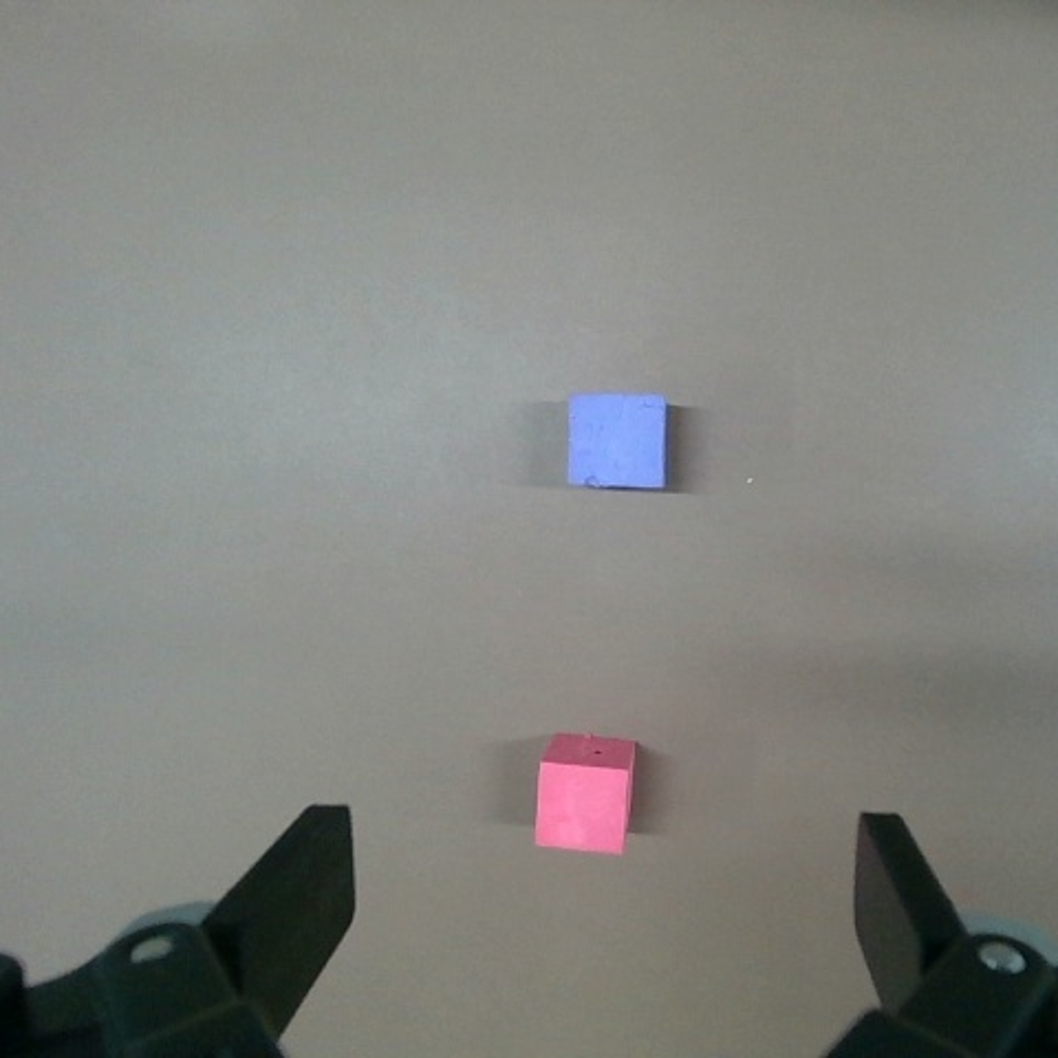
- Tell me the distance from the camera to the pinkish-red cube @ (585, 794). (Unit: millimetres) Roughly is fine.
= 566
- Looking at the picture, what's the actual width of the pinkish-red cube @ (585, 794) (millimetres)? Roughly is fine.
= 65
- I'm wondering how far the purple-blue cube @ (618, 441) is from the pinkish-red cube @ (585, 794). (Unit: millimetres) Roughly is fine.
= 233
